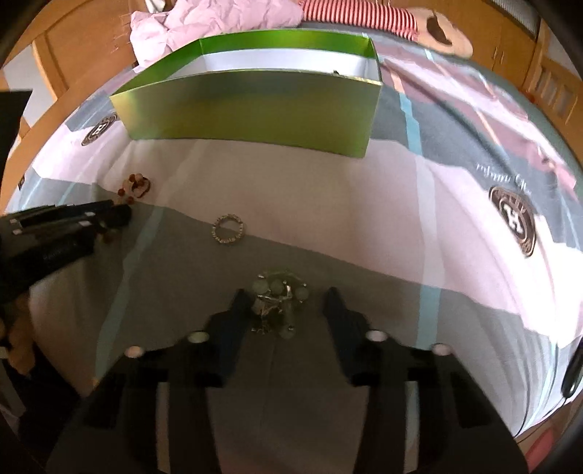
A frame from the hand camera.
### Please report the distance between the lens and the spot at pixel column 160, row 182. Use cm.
17.3 centimetres

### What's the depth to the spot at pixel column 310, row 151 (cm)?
18.0 centimetres

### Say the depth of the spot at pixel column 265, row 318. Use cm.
11.4 centimetres

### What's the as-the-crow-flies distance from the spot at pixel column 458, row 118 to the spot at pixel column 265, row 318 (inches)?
13.0 inches

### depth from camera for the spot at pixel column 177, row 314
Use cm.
12.1 centimetres

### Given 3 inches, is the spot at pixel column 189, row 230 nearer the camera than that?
nope

